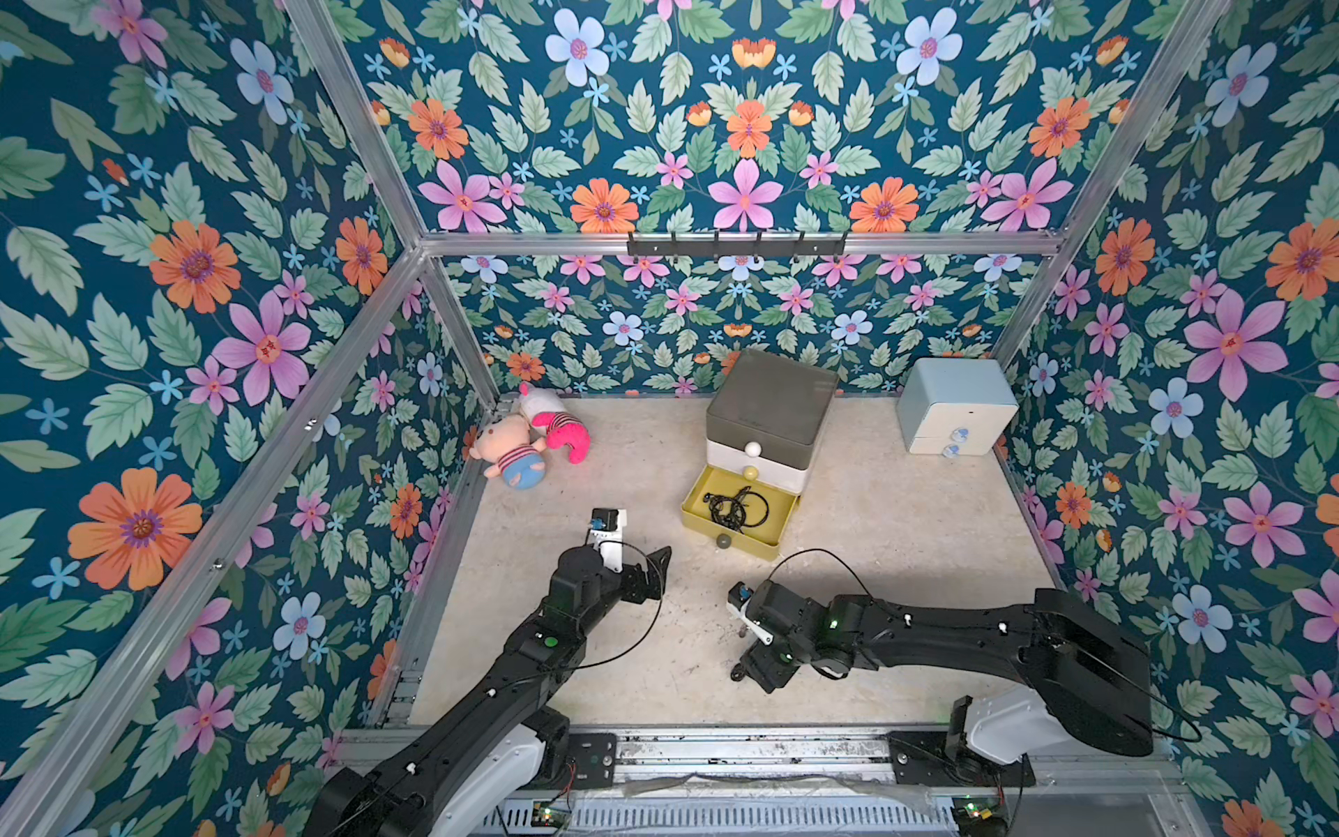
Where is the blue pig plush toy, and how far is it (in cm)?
(504, 439), 105.3 cm
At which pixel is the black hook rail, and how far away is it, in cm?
(714, 249), 93.6 cm
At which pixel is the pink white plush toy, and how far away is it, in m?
(547, 413), 1.066 m
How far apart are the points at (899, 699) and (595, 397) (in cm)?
89.3
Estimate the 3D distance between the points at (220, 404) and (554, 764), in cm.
59.3
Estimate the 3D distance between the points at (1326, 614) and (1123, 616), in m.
0.296
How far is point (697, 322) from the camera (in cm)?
111.0
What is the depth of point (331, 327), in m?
0.767
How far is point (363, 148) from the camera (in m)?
0.809
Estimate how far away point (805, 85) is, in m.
0.762
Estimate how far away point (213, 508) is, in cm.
58.6
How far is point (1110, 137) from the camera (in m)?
0.823
